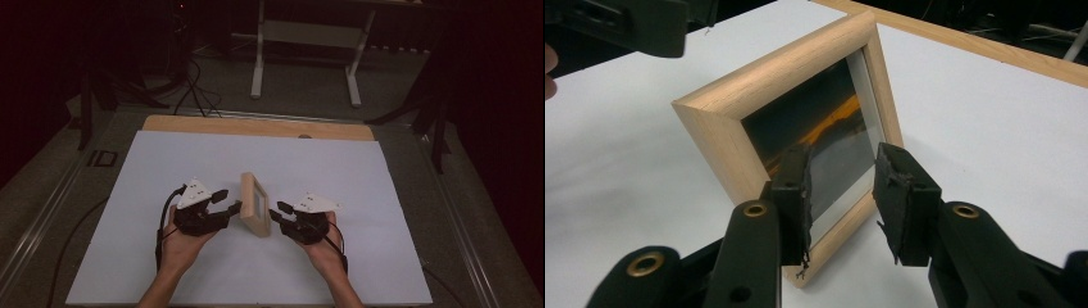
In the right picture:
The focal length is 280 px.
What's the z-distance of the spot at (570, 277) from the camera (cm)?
The camera is 18.4 cm from the spot at (570, 277).
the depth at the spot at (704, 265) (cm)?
I'd estimate 6.6 cm.
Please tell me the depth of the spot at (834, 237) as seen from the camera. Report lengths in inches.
Roughly 6.5 in from the viewpoint.
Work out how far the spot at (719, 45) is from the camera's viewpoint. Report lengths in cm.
I'd estimate 41.3 cm.
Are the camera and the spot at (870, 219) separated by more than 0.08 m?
yes
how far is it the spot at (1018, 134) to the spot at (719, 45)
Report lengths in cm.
Close to 39.2 cm.
